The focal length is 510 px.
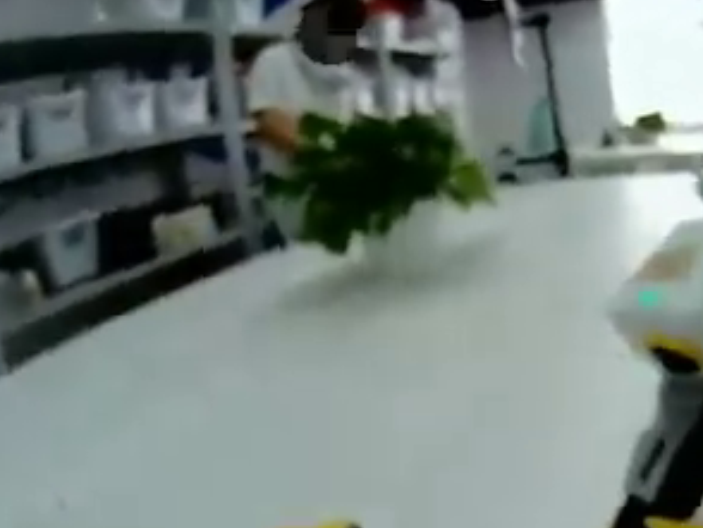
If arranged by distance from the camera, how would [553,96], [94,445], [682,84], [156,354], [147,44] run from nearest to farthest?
[94,445] → [156,354] → [553,96] → [147,44] → [682,84]

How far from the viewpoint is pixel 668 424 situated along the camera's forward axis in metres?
0.180

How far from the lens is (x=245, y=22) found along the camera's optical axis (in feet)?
8.295

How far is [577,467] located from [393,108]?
3.609 metres

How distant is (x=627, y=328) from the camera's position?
0.155 meters

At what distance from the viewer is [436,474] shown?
32.6 centimetres

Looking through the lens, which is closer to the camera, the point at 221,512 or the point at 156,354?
the point at 221,512

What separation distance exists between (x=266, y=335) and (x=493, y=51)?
5021 millimetres

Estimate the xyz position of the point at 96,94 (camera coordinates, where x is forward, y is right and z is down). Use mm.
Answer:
(1928, -1143, -716)

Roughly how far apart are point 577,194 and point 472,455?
47.78 inches

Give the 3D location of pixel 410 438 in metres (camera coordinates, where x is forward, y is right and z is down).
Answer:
(0.378, 0.042, 0.135)

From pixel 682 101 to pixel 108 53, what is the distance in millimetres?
4801

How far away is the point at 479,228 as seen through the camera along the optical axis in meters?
1.134

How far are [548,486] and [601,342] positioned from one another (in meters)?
0.222

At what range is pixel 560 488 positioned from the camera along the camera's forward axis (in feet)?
0.903

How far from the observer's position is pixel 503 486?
0.966 ft

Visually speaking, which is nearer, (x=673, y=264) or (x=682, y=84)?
(x=673, y=264)

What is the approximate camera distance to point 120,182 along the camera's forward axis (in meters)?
2.578

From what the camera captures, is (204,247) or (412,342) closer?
(412,342)

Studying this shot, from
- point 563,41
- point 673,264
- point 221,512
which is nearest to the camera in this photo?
point 673,264

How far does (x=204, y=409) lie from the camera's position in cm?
51.1

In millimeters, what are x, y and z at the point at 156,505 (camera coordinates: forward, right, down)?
(354, -167, 183)

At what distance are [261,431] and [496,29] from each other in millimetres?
5309
